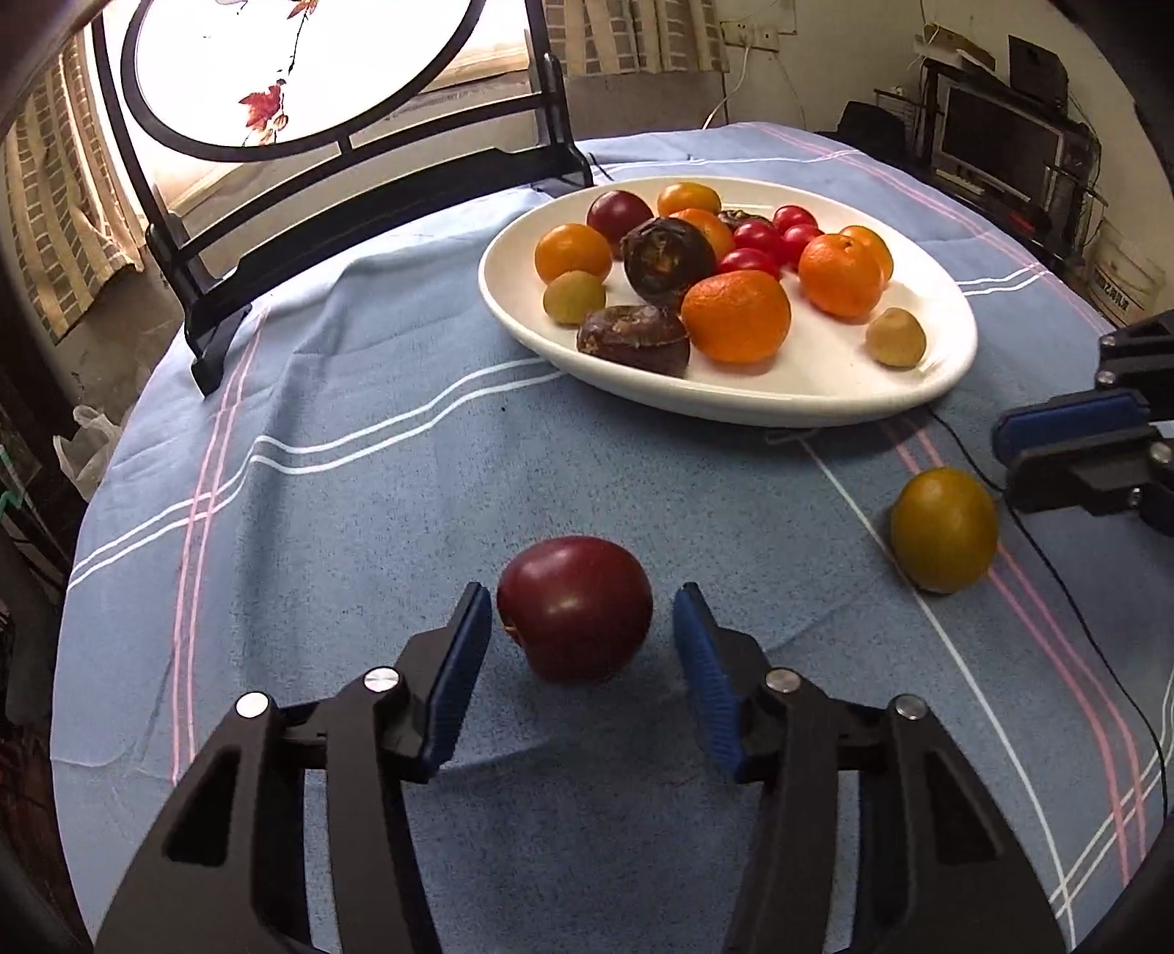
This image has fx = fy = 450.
Question: If the image were mirrored left-to-right, which side would the dark red round plum be on relative to the round yellow-green fruit near (942, 529), left or right?
Answer: Right.

Question: From the camera's view, a person staring at the round yellow-green fruit near (942, 529) hears 'look at the dark red round plum'. Which way do they turn, left or right?
Answer: Left.

